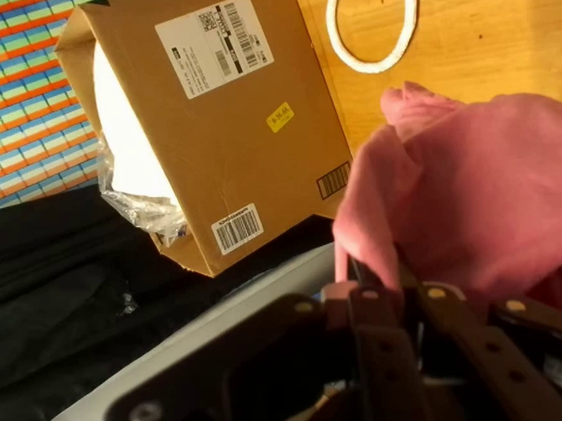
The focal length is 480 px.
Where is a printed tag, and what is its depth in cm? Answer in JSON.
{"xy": [214, 41], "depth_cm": 65.5}
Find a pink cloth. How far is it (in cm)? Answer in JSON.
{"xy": [528, 192], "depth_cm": 17.0}
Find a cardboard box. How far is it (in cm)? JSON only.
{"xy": [243, 130], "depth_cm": 68.8}
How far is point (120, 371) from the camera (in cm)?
110.2
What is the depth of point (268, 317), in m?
0.116
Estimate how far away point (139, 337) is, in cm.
109.8
